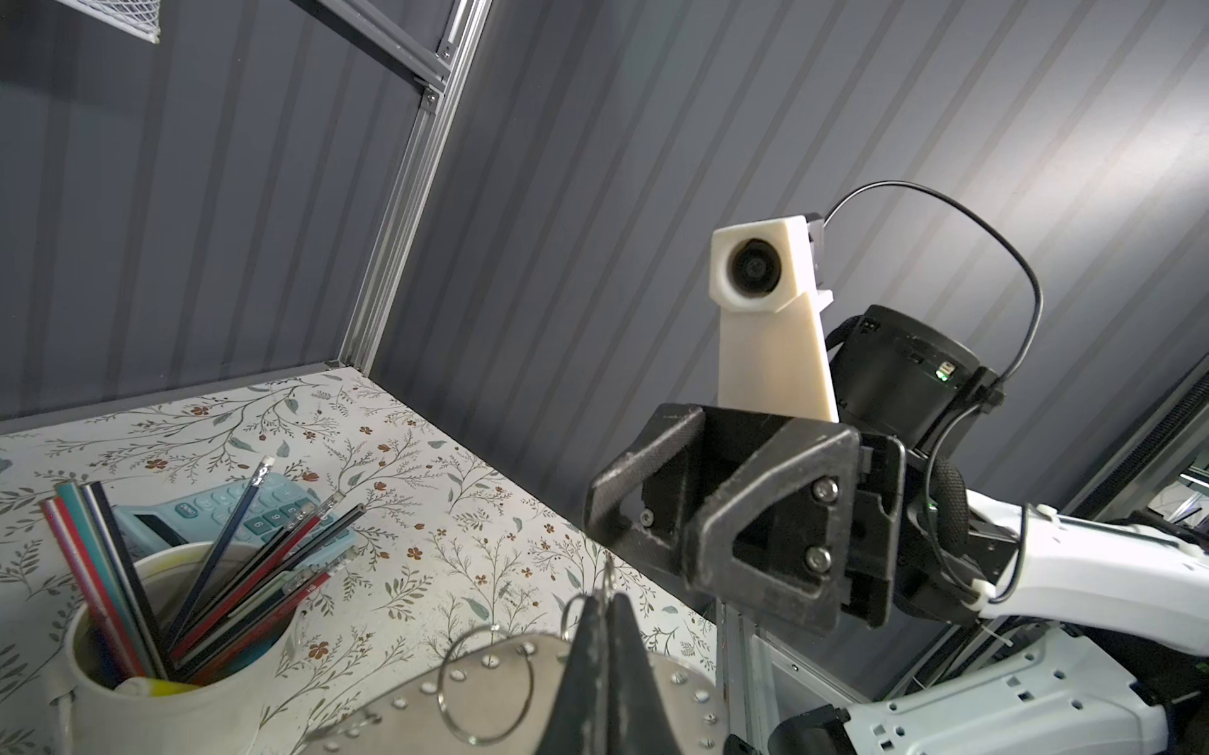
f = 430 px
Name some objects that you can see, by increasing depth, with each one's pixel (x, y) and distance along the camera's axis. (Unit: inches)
pencil: [135, 601]; 9.1 in
pencil: [210, 562]; 10.3 in
light blue calculator: [201, 516]; 14.5 in

